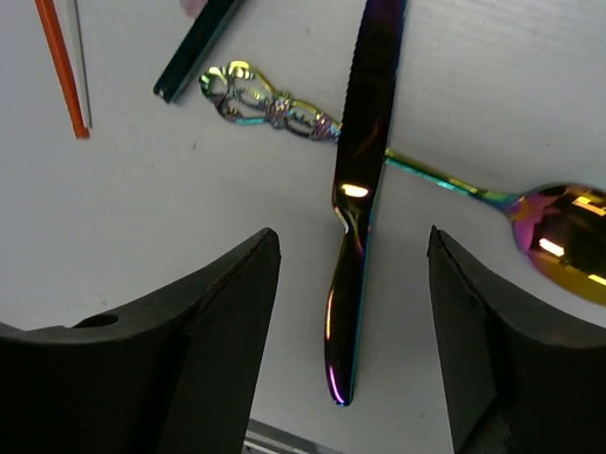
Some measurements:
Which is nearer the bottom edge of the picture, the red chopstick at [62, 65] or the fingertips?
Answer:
the fingertips
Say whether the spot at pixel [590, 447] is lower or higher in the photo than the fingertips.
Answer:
lower
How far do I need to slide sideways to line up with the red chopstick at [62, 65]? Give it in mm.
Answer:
129 mm to the left
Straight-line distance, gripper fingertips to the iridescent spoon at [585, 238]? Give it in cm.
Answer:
8.7 cm
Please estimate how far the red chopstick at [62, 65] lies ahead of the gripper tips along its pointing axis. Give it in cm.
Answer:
8.5 cm
